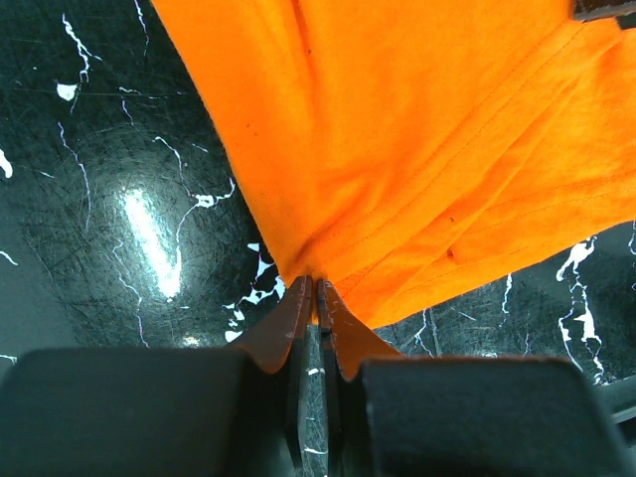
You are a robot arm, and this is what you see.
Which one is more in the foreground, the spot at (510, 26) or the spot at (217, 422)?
The spot at (217, 422)

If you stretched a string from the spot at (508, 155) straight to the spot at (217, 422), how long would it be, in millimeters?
Approx. 151 millimetres

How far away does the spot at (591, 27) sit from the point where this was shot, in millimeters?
Approx. 145 millimetres

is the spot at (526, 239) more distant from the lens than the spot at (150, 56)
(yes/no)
Yes

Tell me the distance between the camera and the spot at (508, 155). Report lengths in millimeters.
Approx. 153 millimetres

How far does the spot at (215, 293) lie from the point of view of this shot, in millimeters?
Approx. 154 millimetres

